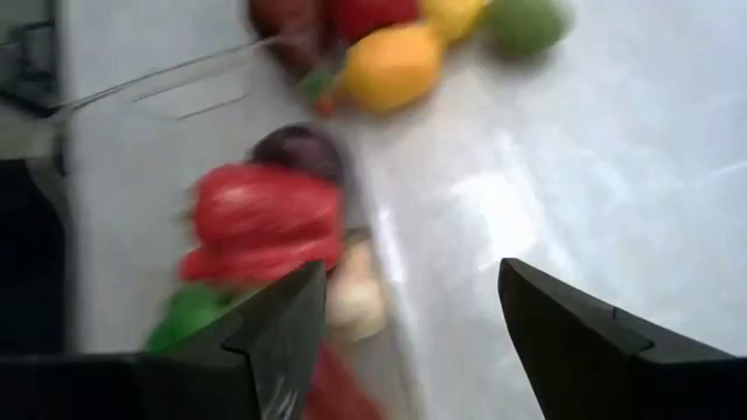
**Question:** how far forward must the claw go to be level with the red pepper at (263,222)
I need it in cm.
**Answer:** 8.1 centimeters

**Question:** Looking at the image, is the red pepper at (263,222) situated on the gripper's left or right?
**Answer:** Left

